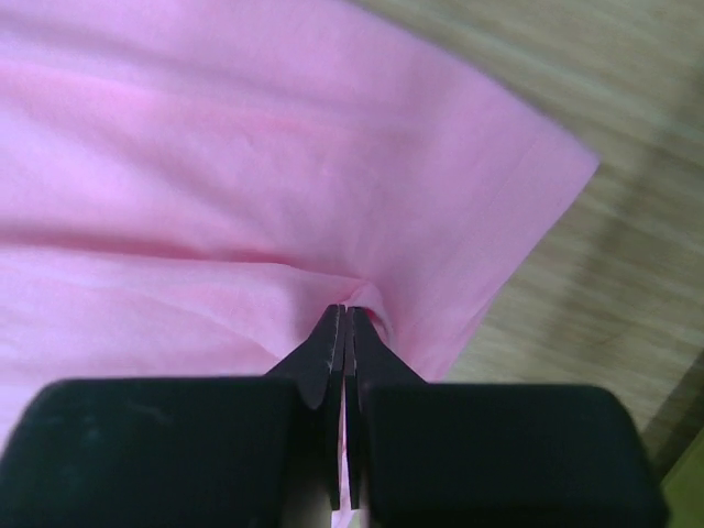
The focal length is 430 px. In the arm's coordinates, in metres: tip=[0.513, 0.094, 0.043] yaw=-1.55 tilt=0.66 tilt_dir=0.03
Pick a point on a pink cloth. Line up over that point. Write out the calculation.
Pink cloth: pixel (228, 167)
Spot straight below the gripper: (347, 299)
Gap right in the image ≈ -0.044 m
Gap up in the image ≈ 0.050 m
Image right, in the arm's axes = (cos(yaw), sin(yaw)) = (cos(-1.55), sin(-1.55)) = (0.021, -1.000)
Image up, in the arm's axes = (-sin(yaw), cos(yaw)) = (1.000, 0.021)
Move = gap right * image right + gap up * image up = -0.044 * (0.021, -1.000) + 0.050 * (1.000, 0.021) = (0.049, 0.045) m
Target = tip + move = (0.513, 0.094) + (0.049, 0.045) = (0.562, 0.139) m
Length of the move = sqrt(0.049^2 + 0.045^2) = 0.067 m
Lined up before the move (within 0.02 m)? 0.067 >= 0.02, so no
